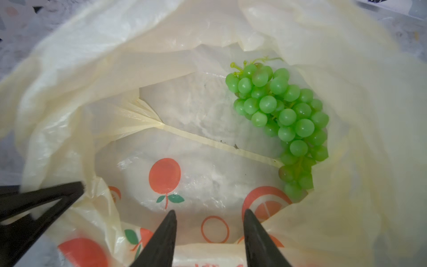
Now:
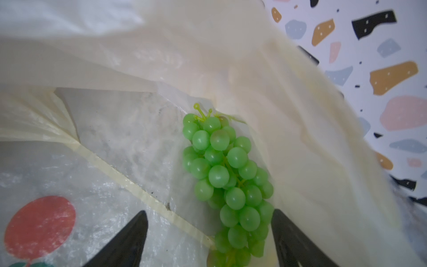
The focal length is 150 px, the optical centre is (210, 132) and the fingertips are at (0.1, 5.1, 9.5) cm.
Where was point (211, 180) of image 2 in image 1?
[262, 109]
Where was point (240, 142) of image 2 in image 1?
[278, 73]
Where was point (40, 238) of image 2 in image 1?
[166, 182]
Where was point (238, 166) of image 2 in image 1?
[281, 92]
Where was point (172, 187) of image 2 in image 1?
[234, 134]
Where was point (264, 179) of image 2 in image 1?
[310, 97]
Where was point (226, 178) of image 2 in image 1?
[274, 102]
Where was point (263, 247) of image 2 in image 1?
[327, 147]
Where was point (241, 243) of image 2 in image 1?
[303, 152]
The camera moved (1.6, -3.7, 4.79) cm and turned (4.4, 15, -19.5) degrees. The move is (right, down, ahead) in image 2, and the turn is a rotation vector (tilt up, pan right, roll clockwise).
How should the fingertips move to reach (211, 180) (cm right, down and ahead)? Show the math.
Same point in image 1: (262, 109)
Lens distortion: small, but non-square pixels can throw off triangulation
Depth: about 13.0 cm
Right of the camera: about 0.1 cm
Down from the camera: about 3.9 cm
From the fingertips = (right, down, depth) - fingertips = (0.1, 3.9, 13.0) - (0.1, 5.1, 9.5) = (0.0, -1.2, 3.5) cm
Would the fingertips close on that exact spot? no
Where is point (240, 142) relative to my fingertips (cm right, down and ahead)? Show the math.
Same point in image 1: (278, 73)
Lens distortion: small, but non-square pixels can throw off triangulation
Depth: about 14.8 cm
Right of the camera = (x - centre x) * depth / focal length = (240 - 210) * 14.8 / 150 = 3.0 cm
Down from the camera = (y - centre y) * depth / focal length = (142 - 132) * 14.8 / 150 = 1.0 cm
From the fingertips = (right, down, depth) - fingertips = (3.0, 1.0, 14.8) - (0.1, 5.1, 9.5) = (2.9, -4.1, 5.3) cm
Would the fingertips close on that exact spot? no
